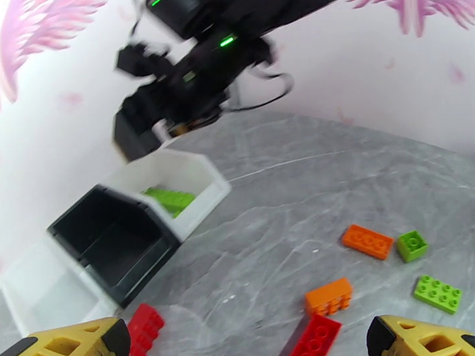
Q1. Left or right: which way must the jaws travel to line up with the red lego at (x=315, y=343)?
A1. right

Q2. Along the approach axis, how far is the red lego at (x=315, y=343) ahead of the jaws in centimetres? Digits only.
A2. 8.8

Q3. need the TCP aimed at the red lego at (x=315, y=343), camera frame up or down?
A3. down

Q4. Tell me the sideways offset of the white bin at (x=171, y=170) relative to the end effector. In centimetres, please. Digits only. Use signs: + is right.
A4. -13.5

Q5. I need to know whether the orange lego at (x=358, y=237) is less than 70 cm from the hand's fingertips. Yes or no?
A5. Yes

Q6. How far away along the pointing direction is the white bin at (x=171, y=170) from the gripper fingertips in centimetres? Digits only.
A6. 38.1

